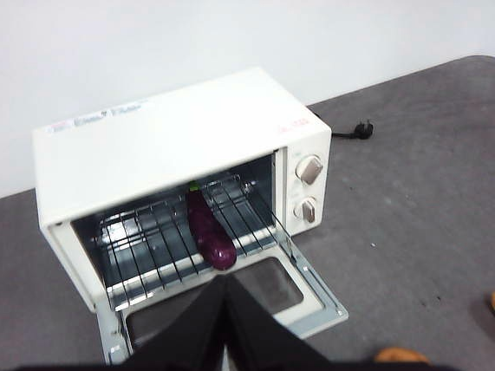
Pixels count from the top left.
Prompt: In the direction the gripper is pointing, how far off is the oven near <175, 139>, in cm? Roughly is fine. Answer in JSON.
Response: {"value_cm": 40}

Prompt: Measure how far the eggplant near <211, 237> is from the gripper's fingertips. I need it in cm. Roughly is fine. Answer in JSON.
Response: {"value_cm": 37}

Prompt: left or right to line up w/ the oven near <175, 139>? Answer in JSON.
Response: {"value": "left"}

